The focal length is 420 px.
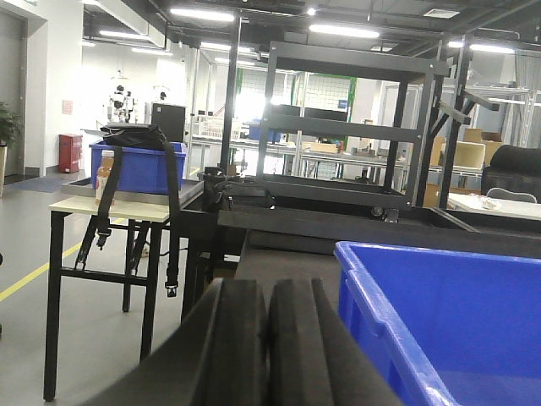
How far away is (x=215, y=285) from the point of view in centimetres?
10.6

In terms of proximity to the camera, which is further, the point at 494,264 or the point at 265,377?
the point at 494,264

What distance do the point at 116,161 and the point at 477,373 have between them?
1.247m

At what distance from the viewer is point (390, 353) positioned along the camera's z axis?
1.059 ft

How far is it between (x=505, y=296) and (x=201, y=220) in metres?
1.207

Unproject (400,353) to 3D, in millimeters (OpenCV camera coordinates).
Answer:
(101, 122, 307)

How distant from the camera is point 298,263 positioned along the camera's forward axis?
1066 mm

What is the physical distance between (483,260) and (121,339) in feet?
6.613

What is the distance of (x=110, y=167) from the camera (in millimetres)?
1491

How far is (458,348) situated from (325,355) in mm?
597

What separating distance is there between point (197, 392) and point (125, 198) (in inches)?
63.00

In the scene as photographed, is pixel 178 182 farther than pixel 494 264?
Yes

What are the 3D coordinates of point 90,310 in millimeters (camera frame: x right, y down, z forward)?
(-978, 717, 2420)

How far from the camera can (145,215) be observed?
1.499 metres

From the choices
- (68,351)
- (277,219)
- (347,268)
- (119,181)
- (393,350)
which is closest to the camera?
(393,350)

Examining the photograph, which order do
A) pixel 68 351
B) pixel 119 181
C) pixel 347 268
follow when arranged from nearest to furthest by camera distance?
pixel 347 268 → pixel 119 181 → pixel 68 351

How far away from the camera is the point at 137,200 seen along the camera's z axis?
5.266 ft

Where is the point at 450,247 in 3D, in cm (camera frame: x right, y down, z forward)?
(46.3, 15.1, 103.8)

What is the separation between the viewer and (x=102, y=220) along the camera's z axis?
1428 millimetres

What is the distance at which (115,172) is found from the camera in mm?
1459

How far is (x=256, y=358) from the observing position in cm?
8.2

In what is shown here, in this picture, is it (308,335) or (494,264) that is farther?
(494,264)

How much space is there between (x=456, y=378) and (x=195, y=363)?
0.607 m
